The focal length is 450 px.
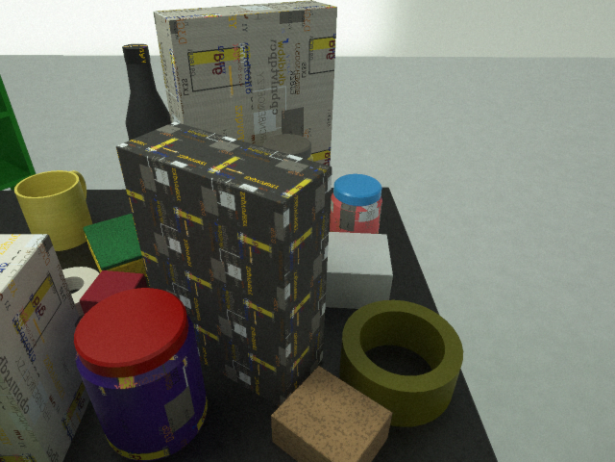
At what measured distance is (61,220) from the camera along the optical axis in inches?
22.44

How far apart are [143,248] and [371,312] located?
219mm

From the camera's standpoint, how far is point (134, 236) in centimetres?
55.8

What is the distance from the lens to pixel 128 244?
0.543 metres

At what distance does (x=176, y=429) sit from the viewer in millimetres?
350

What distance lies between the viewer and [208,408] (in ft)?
1.321

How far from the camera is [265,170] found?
1.035 feet

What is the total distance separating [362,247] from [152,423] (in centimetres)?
28.4

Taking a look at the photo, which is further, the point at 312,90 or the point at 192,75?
the point at 312,90

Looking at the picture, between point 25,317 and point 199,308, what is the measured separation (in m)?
0.131

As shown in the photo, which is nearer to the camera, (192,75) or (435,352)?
(435,352)

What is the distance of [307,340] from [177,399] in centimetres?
11.5

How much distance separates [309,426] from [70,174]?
46.3cm

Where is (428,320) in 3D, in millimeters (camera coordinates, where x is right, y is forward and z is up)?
(114, 429, -85)

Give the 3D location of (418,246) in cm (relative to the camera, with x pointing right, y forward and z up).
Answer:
(47.6, 194.3, -6.8)

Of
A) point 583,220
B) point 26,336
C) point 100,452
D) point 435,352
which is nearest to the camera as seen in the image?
point 26,336

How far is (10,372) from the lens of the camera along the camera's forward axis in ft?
0.965

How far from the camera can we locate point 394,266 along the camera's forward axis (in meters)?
0.574

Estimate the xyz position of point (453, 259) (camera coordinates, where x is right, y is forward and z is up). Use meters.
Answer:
(0.603, 1.874, -0.117)

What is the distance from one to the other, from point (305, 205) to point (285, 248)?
32mm

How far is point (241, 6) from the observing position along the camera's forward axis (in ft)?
1.701

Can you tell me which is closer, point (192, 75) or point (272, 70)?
point (192, 75)

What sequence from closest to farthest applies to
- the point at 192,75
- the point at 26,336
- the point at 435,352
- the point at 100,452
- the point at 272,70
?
the point at 26,336, the point at 100,452, the point at 435,352, the point at 192,75, the point at 272,70
